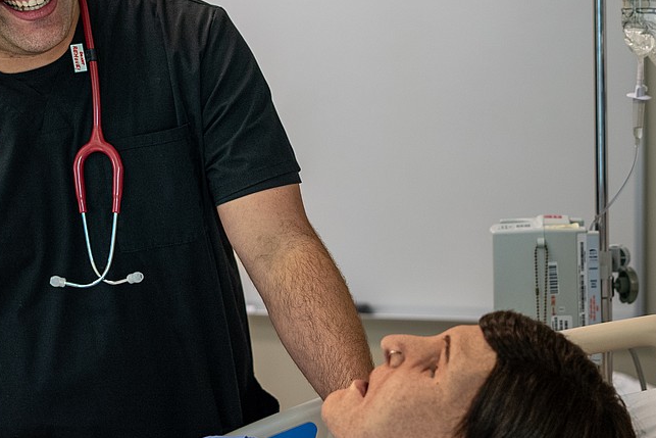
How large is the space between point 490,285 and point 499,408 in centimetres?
173

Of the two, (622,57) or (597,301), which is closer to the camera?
(597,301)

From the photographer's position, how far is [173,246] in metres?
1.62

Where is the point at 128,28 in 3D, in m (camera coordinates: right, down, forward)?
(-0.29, -0.27, 1.66)

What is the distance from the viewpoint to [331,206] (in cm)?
289

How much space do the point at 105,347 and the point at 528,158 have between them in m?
1.48

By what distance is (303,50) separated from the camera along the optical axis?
285cm

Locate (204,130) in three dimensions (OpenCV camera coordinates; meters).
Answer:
(-0.17, -0.12, 1.64)

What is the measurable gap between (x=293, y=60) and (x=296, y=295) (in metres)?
1.40

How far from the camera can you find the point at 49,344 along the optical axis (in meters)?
1.60

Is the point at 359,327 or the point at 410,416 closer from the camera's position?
the point at 410,416

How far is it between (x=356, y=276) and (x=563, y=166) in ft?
1.84

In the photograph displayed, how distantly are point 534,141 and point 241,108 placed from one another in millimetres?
1339

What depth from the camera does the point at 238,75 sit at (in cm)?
164

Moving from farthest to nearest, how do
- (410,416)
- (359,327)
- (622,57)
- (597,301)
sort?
(622,57)
(597,301)
(359,327)
(410,416)

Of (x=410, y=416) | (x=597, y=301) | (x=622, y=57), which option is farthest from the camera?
(x=622, y=57)

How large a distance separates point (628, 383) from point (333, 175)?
85 centimetres

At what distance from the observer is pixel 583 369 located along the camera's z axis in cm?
121

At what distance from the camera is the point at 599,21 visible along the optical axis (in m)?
2.16

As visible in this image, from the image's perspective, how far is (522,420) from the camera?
115 centimetres

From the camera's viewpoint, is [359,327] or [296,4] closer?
[359,327]

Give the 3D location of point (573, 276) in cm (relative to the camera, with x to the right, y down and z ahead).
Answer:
(44, 10, 215)

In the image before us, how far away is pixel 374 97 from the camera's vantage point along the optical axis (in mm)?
2844
